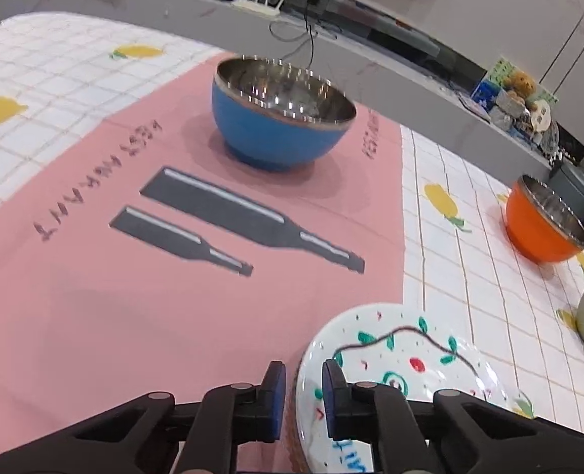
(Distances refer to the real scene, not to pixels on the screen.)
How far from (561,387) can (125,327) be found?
36.6cm

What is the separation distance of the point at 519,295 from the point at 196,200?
0.330 metres

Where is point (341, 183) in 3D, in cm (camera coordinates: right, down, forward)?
(4.7, -5.2, 35.9)

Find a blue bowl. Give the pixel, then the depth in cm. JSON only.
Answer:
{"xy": [282, 114], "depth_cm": 26.4}

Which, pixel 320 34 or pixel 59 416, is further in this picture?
pixel 320 34

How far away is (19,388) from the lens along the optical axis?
0.448 ft

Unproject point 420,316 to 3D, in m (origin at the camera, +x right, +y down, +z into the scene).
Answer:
(0.081, 0.049, 0.225)

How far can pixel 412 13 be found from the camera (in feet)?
4.640

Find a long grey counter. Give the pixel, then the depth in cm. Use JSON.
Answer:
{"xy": [358, 58], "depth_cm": 137.5}

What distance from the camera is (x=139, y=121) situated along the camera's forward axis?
1.063 feet

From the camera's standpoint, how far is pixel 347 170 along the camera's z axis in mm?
383

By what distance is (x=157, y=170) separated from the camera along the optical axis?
282mm

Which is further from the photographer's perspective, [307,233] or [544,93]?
[544,93]

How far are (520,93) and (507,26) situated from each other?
329 millimetres

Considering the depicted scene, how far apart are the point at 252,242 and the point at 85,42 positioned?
42.7cm

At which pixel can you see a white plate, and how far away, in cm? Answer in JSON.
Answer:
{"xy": [409, 362], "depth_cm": 20.5}

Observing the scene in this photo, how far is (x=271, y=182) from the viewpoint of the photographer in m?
0.320

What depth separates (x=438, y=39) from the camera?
145.8cm

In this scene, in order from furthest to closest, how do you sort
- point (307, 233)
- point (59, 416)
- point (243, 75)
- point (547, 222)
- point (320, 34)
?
point (320, 34) → point (547, 222) → point (243, 75) → point (307, 233) → point (59, 416)

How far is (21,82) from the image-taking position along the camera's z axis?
12.44 inches

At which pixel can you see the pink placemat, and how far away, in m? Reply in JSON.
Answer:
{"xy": [54, 296], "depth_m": 0.179}
